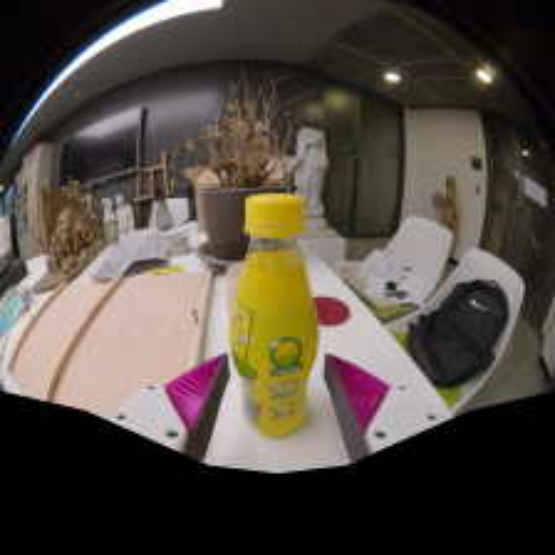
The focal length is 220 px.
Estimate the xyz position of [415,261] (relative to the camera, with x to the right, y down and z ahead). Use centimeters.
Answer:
(80.0, -9.0, 108.1)

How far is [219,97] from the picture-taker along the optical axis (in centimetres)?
184.0

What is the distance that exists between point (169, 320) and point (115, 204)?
271.7cm

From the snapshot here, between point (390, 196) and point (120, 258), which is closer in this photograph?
point (120, 258)

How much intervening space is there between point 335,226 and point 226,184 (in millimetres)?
2947

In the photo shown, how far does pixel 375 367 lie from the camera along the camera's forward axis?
0.269 meters

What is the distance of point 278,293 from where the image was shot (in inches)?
4.63

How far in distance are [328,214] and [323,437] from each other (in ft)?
10.597

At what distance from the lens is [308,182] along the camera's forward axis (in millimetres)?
2177

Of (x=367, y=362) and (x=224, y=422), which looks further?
(x=367, y=362)

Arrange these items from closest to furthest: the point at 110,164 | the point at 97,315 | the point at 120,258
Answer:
the point at 97,315 < the point at 120,258 < the point at 110,164

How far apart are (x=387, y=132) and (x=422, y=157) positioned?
73.7 cm

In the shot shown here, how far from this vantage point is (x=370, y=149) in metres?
2.791

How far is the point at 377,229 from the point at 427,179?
4.395 ft

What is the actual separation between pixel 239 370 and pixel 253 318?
0.156ft

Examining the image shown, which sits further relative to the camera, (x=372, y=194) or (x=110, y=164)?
(x=372, y=194)

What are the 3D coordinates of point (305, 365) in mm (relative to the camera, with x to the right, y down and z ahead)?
(19, 59, 135)

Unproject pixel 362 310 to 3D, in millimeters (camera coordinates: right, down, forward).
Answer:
(164, 66, 393)

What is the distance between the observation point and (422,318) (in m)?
0.750

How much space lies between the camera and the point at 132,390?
0.693 feet

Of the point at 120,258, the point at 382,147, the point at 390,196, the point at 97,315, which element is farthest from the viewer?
the point at 390,196

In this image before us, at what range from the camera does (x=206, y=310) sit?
38.3 centimetres

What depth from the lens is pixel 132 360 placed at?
0.849 ft
